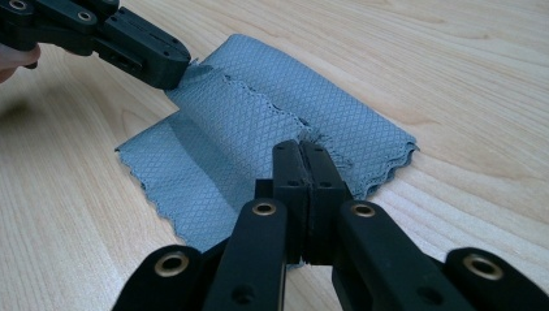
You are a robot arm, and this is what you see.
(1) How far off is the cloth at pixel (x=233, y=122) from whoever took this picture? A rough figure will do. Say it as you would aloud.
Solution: Twelve centimetres.
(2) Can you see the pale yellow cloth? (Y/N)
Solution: N.
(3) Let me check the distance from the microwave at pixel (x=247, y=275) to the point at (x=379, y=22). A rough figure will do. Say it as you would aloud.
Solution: Not in frame.
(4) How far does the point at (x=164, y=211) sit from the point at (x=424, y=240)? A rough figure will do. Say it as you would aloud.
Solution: Twelve centimetres.
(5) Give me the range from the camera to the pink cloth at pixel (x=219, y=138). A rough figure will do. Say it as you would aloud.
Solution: Not in the image.
